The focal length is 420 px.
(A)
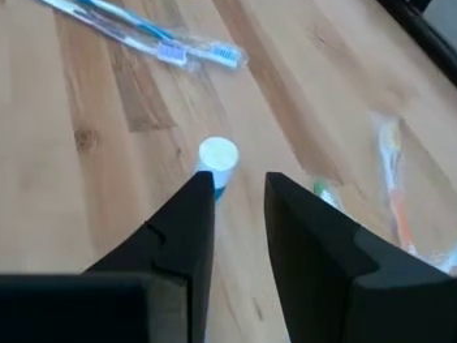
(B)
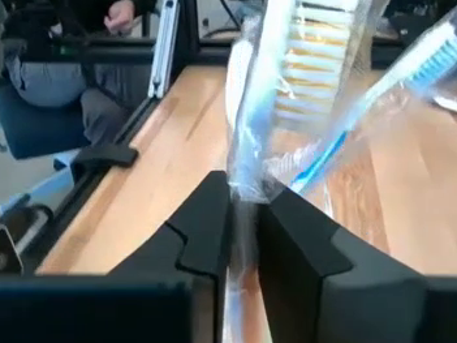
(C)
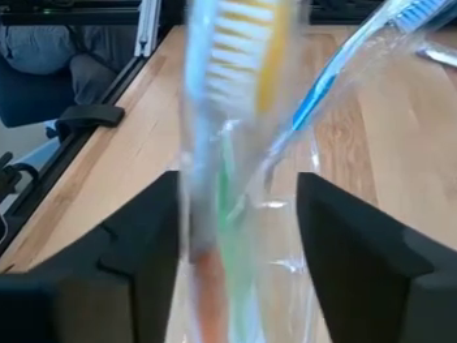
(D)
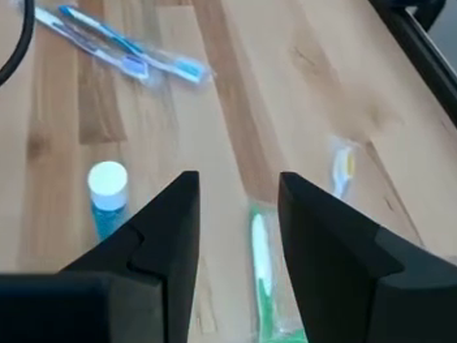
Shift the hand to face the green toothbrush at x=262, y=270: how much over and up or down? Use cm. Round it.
3 to the right / 15 down
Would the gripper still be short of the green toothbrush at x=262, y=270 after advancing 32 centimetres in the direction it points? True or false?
false
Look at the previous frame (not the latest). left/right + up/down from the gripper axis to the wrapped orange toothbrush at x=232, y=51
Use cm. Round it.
0 to the left / 4 up
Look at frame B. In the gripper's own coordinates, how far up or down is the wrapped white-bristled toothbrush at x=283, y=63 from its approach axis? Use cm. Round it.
3 up
